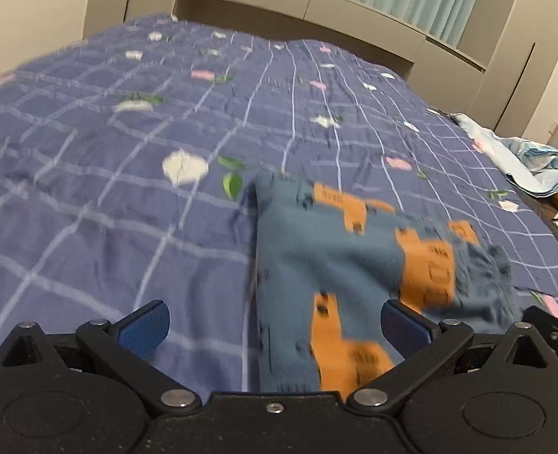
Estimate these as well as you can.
<question>Distance of the bed at (95, 206) from the lens? Reply in plain English.</question>
<answer>Relative to the camera, the bed at (95, 206) sits at a depth of 21.3 centimeters.</answer>
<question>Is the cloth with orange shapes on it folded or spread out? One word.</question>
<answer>Folded</answer>
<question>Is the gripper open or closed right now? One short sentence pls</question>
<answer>The gripper is open.</answer>
<question>From where this photo was taken, how far away is the surface at (517, 335)? Reply in plain English.</question>
<answer>The surface at (517, 335) lies at roughly 7.7 centimeters from the camera.</answer>
<question>Give me the range from the camera to the surface at (501, 210). Reply in plain English.</question>
<answer>The surface at (501, 210) sits 44.8 centimeters from the camera.</answer>
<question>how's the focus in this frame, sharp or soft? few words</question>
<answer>Somewhat soft and blurry</answer>
<question>Which is the far one, the spot at (341, 272) or the surface at (497, 220)? Reply in plain English.</question>
<answer>Of the two, the spot at (341, 272) and the surface at (497, 220), the farther is the surface at (497, 220).</answer>
